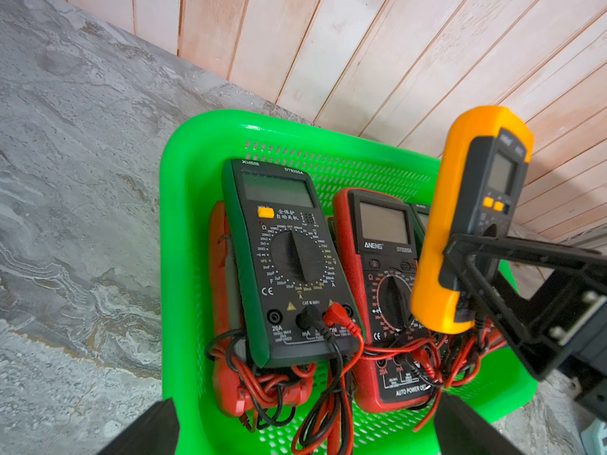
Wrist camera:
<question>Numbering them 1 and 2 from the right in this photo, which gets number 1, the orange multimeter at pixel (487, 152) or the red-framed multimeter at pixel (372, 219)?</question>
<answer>the orange multimeter</answer>
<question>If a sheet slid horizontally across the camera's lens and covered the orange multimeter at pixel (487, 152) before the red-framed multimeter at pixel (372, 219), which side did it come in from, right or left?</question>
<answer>right</answer>
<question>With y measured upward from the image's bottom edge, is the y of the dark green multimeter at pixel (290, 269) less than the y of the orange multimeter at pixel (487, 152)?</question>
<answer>yes</answer>
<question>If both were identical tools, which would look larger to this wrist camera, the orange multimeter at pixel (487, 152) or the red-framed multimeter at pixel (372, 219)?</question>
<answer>the orange multimeter</answer>
